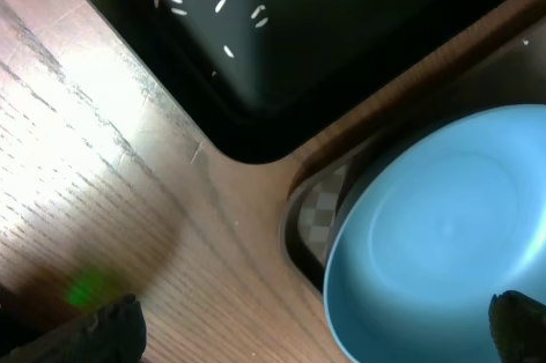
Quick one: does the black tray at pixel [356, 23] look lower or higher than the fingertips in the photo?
higher
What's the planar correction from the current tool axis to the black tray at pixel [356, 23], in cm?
2.2 centimeters to the right and 5.9 centimeters up
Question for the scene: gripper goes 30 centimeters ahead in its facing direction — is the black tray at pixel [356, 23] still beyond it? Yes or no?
no
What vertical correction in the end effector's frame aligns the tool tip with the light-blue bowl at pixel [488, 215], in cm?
7.0 centimeters down
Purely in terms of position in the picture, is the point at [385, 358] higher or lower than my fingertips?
lower
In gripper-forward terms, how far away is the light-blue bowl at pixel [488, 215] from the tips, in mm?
about 161 millimeters
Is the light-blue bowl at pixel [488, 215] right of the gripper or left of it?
right
